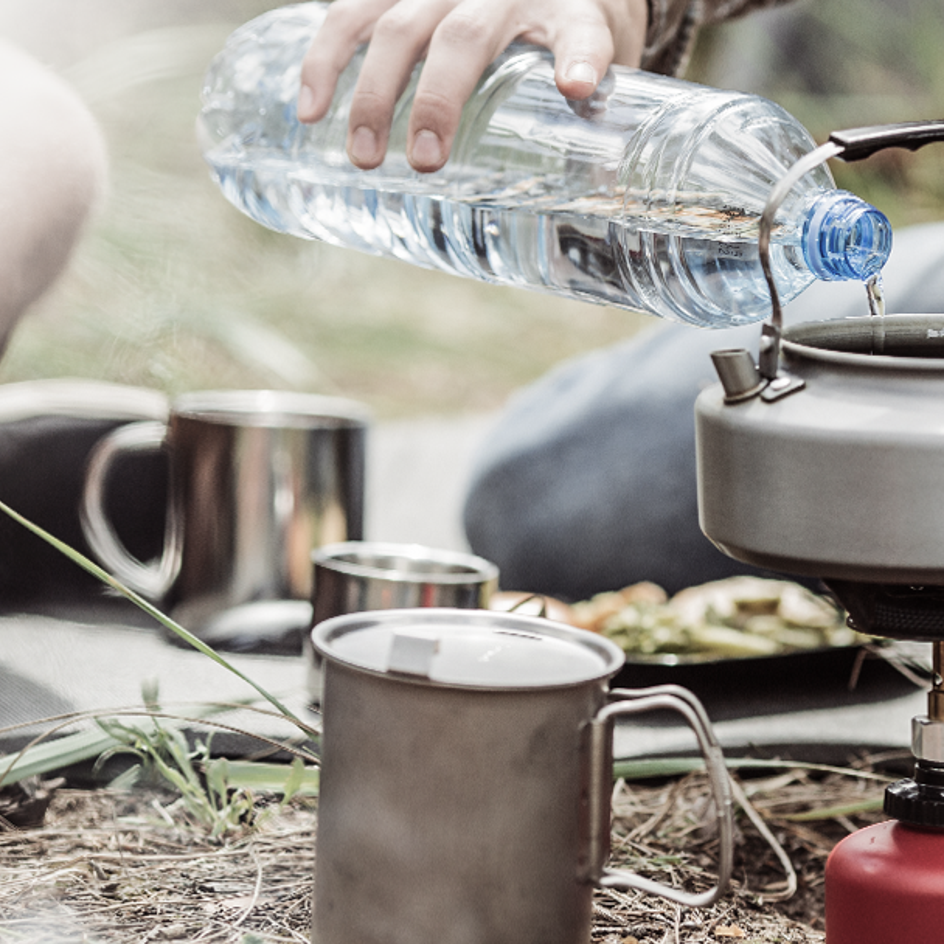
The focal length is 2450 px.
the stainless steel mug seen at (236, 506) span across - 12.1 centimeters.
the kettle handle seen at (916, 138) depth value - 77.2 centimeters.
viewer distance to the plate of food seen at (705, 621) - 120.0 centimeters.
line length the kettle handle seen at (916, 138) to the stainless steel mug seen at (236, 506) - 52.1 centimeters.
